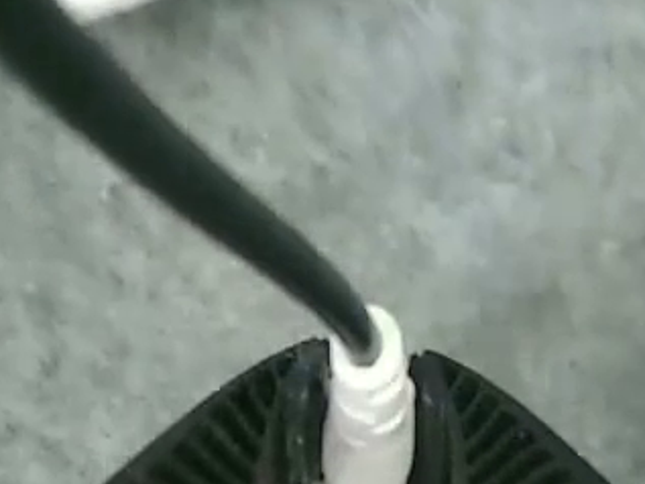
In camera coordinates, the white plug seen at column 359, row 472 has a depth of 118 mm.
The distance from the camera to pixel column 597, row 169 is 140 mm.
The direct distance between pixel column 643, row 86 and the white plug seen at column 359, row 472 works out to 70 mm.
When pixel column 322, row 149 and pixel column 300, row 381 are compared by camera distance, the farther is pixel column 322, row 149.
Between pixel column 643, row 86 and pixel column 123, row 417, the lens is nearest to pixel column 643, row 86.
